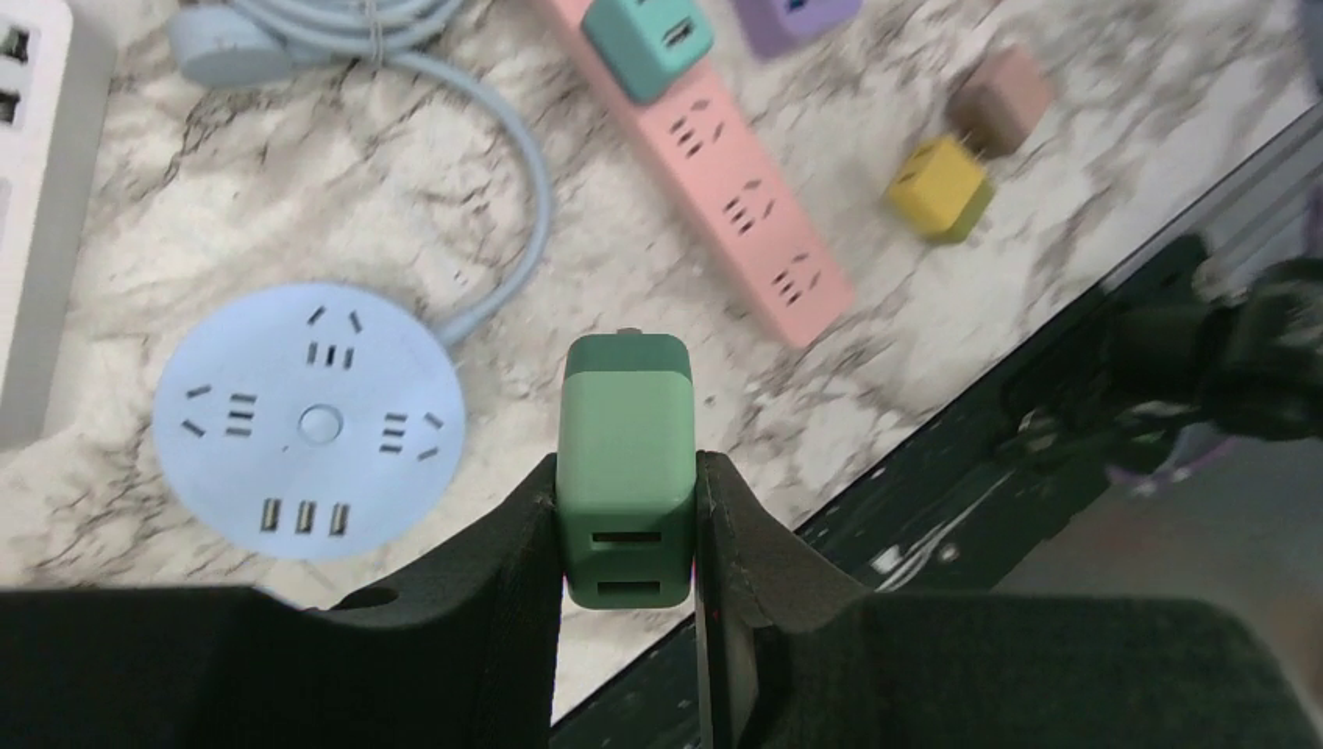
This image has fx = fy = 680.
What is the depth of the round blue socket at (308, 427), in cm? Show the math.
Real size ≈ 10.5 cm
Edge pixels: (308, 284), (308, 557)
Size in the image = 557 − 284 = 273 px
Distance = focal length × real size / size in the image = 680 × 10.5 / 273 = 26.2 cm
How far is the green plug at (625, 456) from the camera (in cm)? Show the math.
Real size ≈ 5.6 cm
Edge pixels: (625, 331), (625, 607)
Size in the image = 607 − 331 = 276 px
Distance = focal length × real size / size in the image = 680 × 5.6 / 276 = 13.8 cm
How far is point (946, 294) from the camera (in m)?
0.39
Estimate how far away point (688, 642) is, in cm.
36.0
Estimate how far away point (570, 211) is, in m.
0.31
